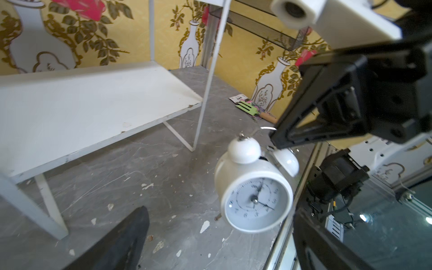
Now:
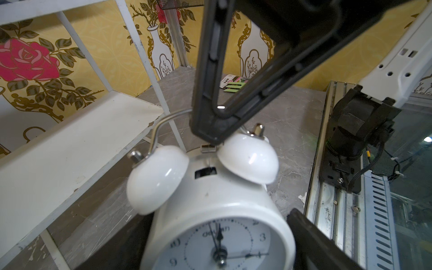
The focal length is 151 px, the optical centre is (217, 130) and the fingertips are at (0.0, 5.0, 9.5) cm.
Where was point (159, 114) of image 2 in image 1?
[197, 101]
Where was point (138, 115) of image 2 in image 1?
[179, 94]
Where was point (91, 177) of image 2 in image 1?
[136, 127]
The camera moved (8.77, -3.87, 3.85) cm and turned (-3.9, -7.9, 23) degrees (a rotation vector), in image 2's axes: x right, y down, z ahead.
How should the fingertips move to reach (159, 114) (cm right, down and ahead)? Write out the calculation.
In image 1: (197, 101)
Lens distortion: small
Corrected for the turn = (197, 101) rotated by (3.9, 7.9, -23) degrees = (206, 97)
Shift in x = 206 − 159 = 47 px
Pixels from centre = 206 − 217 = -11 px
Depth = (focal length × move right − pixels from centre × move ahead) ÷ shift = (151 × 8.77 − (-11) × 3.85) ÷ 47 = (1324.27 − (-42.35)) ÷ 47 = 1366.62 ÷ 47 = 29.1 cm
Right of the camera ≈ -11.2 cm
Down from the camera ≈ -2.9 cm
From the fingertips = (right, down, depth) − fingertips = (-11.2, -2.9, 29.1) − (0.0, 5.0, 9.5) = (-11.2, -7.9, 19.6) cm
Is that point where the fingertips would close? no
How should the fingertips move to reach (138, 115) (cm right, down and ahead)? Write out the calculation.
In image 1: (179, 94)
Lens distortion: small
Corrected for the turn = (179, 94) rotated by (3.9, 7.9, -23) degrees = (187, 98)
Shift in x = 187 − 138 = 49 px
Pixels from centre = 187 − 217 = -30 px
Depth = (focal length × move right − pixels from centre × move ahead) ÷ shift = (151 × 8.77 − (-30) × 3.85) ÷ 49 = (1324.27 − (-115.5)) ÷ 49 = 1439.77 ÷ 49 = 29.4 cm
Right of the camera = (x − centre x) × depth ÷ focal length = (138 − 217) × 29.4 ÷ 151 = -15.4 cm
Down from the camera = (y − centre y) × depth ÷ focal length = (115 − 130) × 29.4 ÷ 151 = -2.9 cm
From the fingertips = (right, down, depth) − fingertips = (-15.4, -2.9, 29.4) − (0.0, 5.0, 9.5) = (-15.4, -7.9, 19.9) cm
Is that point where the fingertips would close? no
